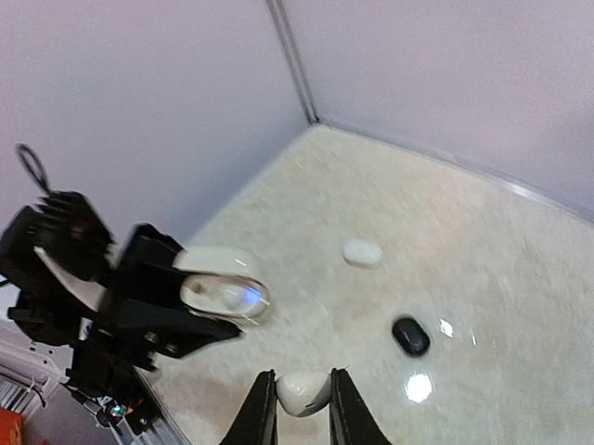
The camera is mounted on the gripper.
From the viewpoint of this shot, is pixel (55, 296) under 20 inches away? yes
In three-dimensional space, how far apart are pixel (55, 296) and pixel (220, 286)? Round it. around 8 inches
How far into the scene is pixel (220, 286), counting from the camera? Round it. around 6 inches
